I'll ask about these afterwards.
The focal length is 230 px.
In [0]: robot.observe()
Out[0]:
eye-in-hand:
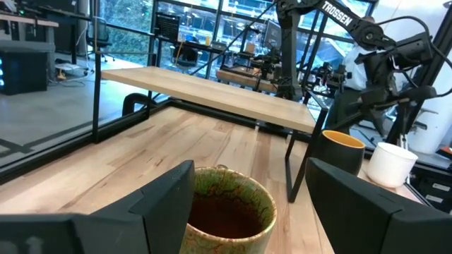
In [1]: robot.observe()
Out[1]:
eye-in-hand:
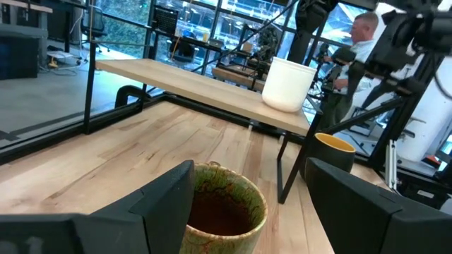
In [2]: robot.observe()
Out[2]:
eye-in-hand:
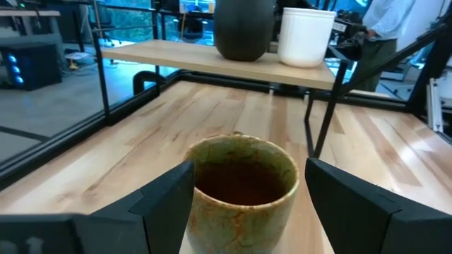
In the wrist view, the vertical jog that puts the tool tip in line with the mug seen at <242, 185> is 8.6 cm down.
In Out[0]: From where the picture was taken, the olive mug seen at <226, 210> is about 25.3 cm away.
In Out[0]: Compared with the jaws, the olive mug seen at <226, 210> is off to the left.
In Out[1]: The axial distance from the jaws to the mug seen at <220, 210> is 10.9 cm.
